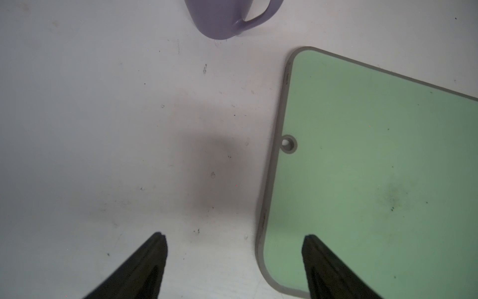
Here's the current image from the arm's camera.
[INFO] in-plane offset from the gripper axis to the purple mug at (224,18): 1.2 cm left and 12.0 cm up
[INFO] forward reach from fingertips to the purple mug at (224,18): 14.0 cm
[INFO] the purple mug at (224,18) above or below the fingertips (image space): above
